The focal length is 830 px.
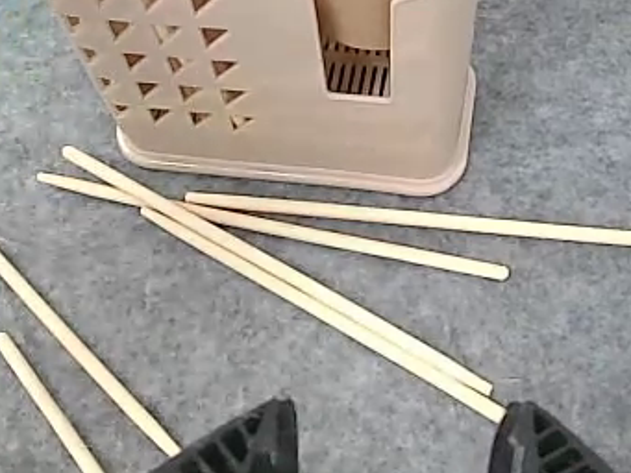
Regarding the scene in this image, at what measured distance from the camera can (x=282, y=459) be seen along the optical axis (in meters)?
0.123

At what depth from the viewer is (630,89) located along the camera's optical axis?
1.138ft

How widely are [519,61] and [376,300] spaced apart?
0.127 m

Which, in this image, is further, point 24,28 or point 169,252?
point 24,28

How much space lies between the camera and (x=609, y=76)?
1.152ft

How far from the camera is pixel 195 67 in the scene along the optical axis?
0.289 meters

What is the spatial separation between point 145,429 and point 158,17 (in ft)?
0.453

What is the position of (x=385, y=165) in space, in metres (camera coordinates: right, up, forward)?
(0.027, 0.027, 0.321)

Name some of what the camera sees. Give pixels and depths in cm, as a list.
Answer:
- loose chopsticks [311, 283]: 31.3 cm

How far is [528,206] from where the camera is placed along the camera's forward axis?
0.325 m

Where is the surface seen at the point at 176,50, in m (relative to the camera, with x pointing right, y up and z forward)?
(-0.045, 0.061, 0.283)

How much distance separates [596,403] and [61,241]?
0.212 m

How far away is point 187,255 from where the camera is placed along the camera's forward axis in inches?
12.91

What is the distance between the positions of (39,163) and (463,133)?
0.572 ft

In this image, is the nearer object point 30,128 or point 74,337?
point 74,337

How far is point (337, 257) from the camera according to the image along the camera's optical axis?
0.322 m

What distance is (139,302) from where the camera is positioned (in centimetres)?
32.0
